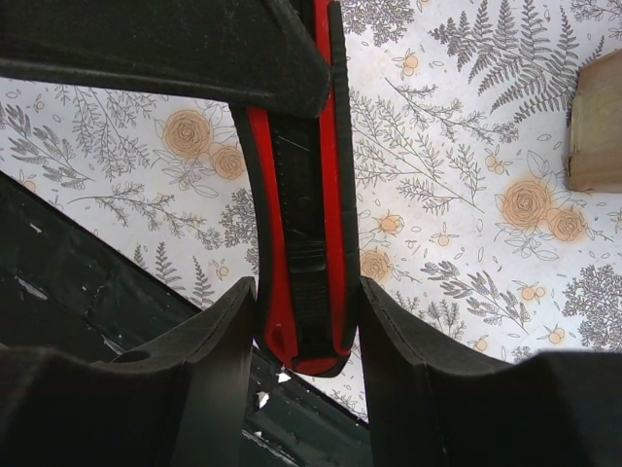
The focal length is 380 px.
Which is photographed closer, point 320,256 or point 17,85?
point 320,256

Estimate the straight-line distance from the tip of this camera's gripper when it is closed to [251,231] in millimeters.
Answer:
178

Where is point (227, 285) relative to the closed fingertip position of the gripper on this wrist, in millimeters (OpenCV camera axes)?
(-69, 21, 173)

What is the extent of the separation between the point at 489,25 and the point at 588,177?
0.145 meters

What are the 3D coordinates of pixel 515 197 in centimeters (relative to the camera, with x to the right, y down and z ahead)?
(17.3, -3.4, 32.2)

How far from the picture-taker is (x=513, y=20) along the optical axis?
1.017 feet

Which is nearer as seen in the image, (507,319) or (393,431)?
(393,431)

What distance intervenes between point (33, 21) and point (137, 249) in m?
0.267

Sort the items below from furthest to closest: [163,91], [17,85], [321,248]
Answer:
[17,85], [321,248], [163,91]

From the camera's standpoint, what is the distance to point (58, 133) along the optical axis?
12.16 inches

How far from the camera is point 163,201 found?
12.42 inches

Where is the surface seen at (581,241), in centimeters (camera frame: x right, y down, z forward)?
(23.4, 0.3, 32.6)

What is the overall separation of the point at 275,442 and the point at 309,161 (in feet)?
0.997

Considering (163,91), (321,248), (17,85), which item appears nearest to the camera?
(163,91)

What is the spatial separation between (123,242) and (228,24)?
0.277 metres

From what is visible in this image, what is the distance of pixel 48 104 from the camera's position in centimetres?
30.7

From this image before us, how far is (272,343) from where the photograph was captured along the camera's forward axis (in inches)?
5.47

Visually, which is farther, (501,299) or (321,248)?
(501,299)

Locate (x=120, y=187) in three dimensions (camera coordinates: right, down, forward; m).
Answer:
(-0.157, -0.042, 0.314)

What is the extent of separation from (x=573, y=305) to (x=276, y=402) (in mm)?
274

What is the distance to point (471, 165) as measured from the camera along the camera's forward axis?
1.046ft

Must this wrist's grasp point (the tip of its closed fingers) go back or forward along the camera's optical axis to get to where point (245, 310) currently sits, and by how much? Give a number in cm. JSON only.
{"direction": "back", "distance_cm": 2.9}

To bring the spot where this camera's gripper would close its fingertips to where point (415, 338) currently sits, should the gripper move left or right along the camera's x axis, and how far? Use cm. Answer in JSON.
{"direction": "right", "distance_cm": 2.5}

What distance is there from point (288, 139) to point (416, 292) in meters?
0.250

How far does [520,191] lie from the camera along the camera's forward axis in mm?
322

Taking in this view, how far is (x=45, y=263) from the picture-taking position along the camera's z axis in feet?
1.047

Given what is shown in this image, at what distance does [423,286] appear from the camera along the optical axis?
12.85 inches
